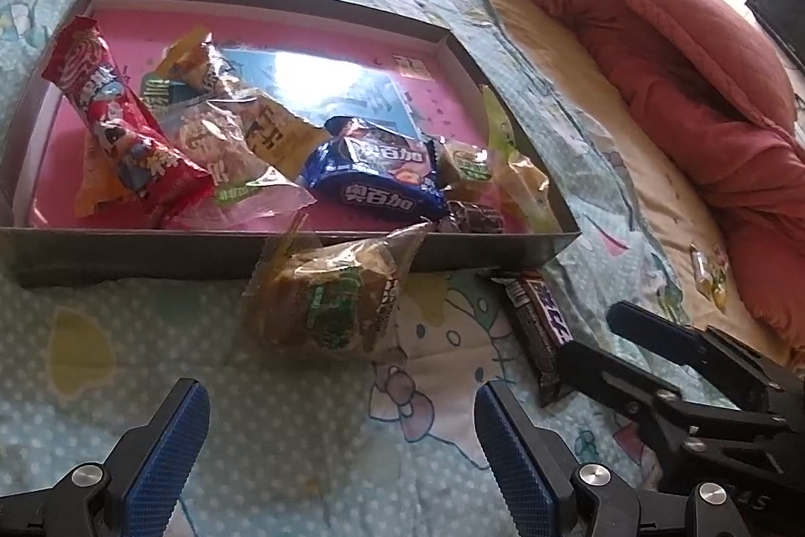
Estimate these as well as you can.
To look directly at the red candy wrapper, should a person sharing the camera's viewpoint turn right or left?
left
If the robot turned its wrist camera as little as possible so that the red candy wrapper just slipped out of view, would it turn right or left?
right
